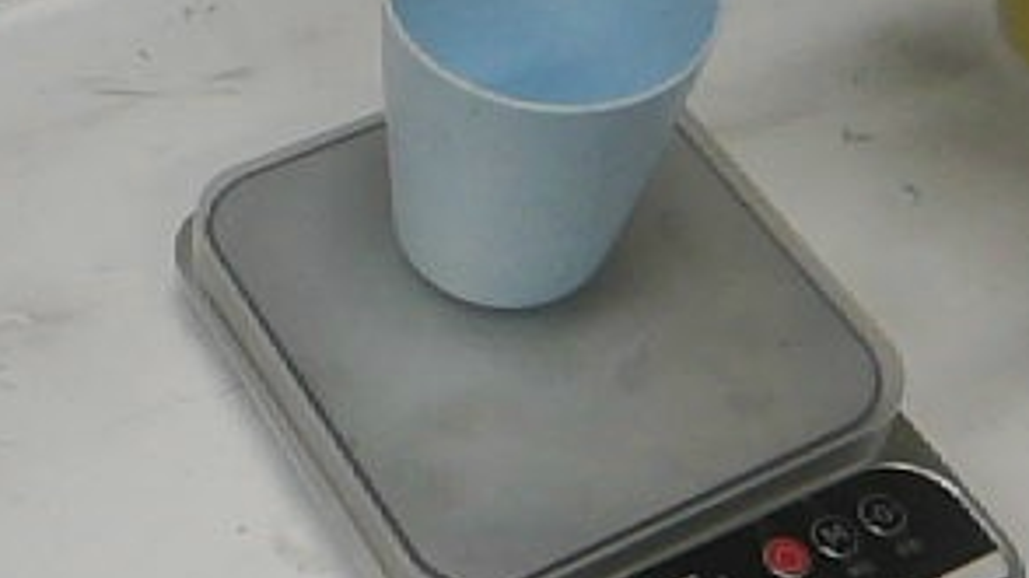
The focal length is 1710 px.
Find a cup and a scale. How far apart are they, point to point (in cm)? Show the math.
Cup: at (551, 1), depth ≈ 41.5 cm
Scale: at (659, 530), depth ≈ 40.7 cm
Offset across the image ≈ 13.0 cm
Depth offset = 41.5 − 40.7 = 0.8 cm
Total distance = √(offset across the image² + depth offset²) = √(13.0² + 0.8²) = 13.0 cm
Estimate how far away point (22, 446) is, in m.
0.453
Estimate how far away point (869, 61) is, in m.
0.538
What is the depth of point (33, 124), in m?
0.513
